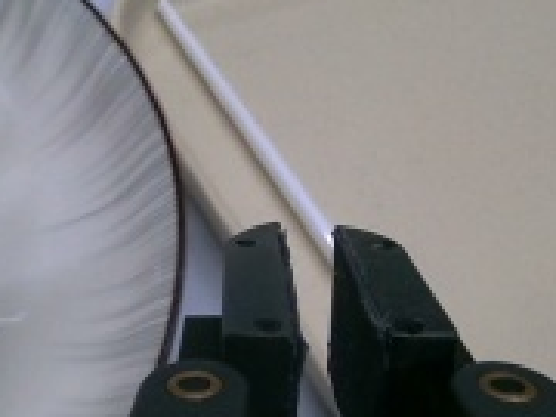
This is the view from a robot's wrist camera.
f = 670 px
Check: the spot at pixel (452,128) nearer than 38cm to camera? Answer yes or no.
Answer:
Yes.
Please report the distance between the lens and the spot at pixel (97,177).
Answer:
14.5cm.
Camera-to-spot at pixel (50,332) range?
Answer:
13.6cm.
